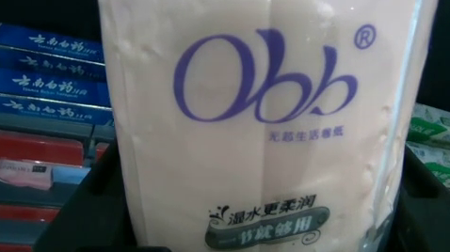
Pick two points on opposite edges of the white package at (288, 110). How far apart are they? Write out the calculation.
True span ≈ 6.7 cm
Endpoints: (114, 110), (411, 110)
Span in pixels = 411 - 114 = 297 px
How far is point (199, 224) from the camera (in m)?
0.074
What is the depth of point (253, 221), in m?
0.073
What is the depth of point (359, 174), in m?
0.071
